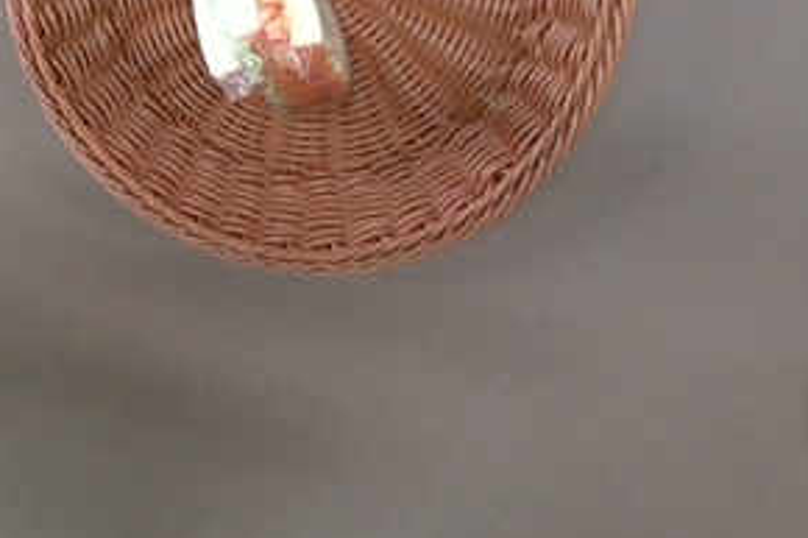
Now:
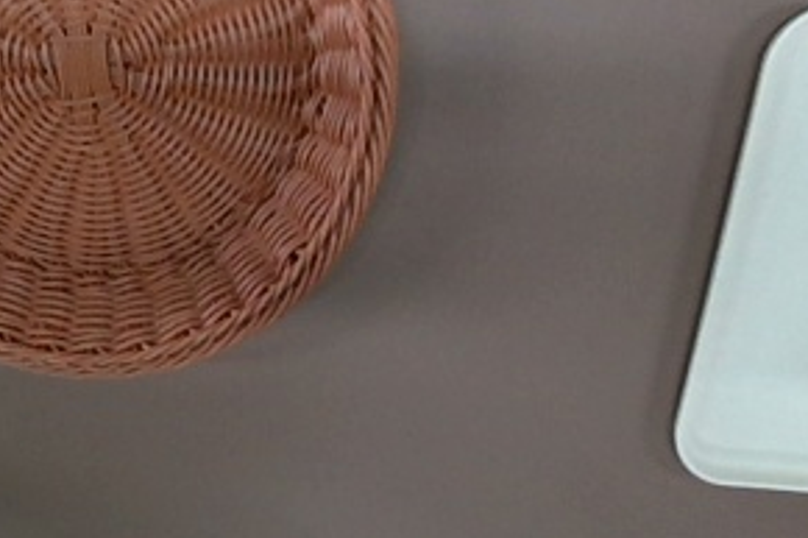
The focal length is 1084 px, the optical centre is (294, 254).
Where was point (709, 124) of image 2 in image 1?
out of view
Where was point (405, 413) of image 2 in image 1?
[569, 356]
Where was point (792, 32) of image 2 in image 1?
out of view
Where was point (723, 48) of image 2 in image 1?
out of view
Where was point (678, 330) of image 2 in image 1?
out of view
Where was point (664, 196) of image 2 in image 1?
out of view
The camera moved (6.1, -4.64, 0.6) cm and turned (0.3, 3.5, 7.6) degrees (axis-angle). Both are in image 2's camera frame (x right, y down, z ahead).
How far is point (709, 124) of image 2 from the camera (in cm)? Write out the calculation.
Same point in image 1: out of view, so can't triangulate
Depth by eye ≈ 54.3 cm
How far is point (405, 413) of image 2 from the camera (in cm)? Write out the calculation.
Same point in image 1: (569, 356)
Lens distortion: small
Corrected for the turn = (569, 356) rotated by (-0.3, -3.5, -7.6) degrees = (511, 328)
Shift in x = 511 − 405 = 106 px
Pixels from centre = 511 − 294 = 217 px
Depth = (focal length × move right − pixels from centre × move ahead) / shift = (1084 × 6.1 − 217 × 0.6) / 106 = (6612.4 − 130.2) / 106 = 6482.2 / 106 = 61.2 cm
